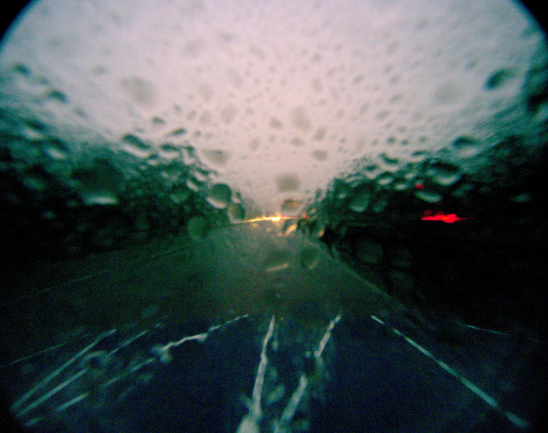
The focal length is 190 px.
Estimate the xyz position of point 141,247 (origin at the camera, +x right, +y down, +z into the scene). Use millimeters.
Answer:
(-8586, 1851, 12330)

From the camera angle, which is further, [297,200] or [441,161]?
[441,161]

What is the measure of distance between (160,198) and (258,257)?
52.1m

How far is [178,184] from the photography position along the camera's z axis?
5130cm

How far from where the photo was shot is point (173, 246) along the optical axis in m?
12.4

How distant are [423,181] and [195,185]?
5372 cm

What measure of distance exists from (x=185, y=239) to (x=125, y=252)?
237 inches

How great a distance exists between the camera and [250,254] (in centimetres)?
873

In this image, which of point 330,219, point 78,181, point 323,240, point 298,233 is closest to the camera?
point 323,240

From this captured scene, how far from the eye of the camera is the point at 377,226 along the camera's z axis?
7.55 meters

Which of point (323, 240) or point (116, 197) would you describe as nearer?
point (323, 240)

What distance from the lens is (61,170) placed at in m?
40.1

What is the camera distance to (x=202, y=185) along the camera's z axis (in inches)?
2102

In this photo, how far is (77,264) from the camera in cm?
794

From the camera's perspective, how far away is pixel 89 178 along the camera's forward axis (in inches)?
1964

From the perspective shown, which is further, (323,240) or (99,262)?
(323,240)

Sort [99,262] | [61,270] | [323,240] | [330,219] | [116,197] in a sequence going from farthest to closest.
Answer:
[116,197] > [330,219] > [323,240] > [99,262] > [61,270]

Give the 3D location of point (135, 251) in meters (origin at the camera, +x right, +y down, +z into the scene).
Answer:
(-7.70, 1.83, 10.63)

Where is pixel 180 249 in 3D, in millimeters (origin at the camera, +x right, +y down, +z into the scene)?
(-5425, 1770, 11056)

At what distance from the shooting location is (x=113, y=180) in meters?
43.6

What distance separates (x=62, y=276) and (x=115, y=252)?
489cm

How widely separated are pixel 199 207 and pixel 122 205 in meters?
16.1

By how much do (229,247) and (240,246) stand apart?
60 centimetres
